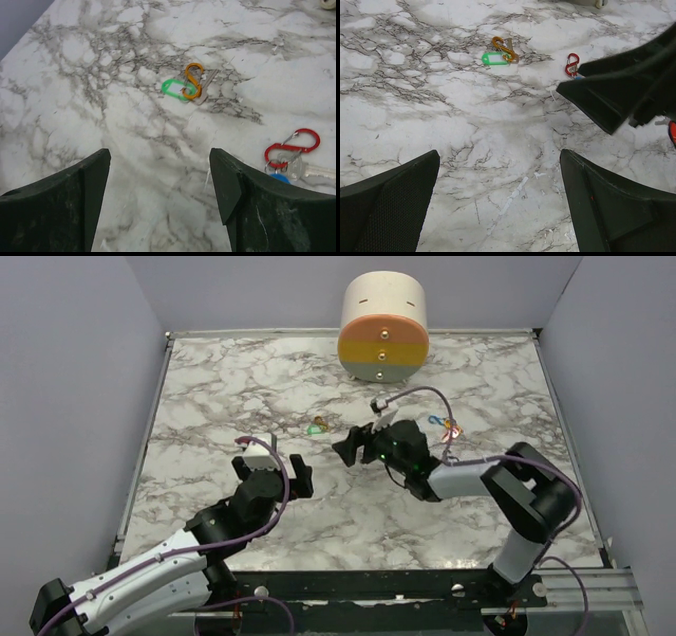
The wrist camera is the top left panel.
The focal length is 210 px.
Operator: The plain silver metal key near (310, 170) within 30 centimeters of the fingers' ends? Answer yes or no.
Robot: yes
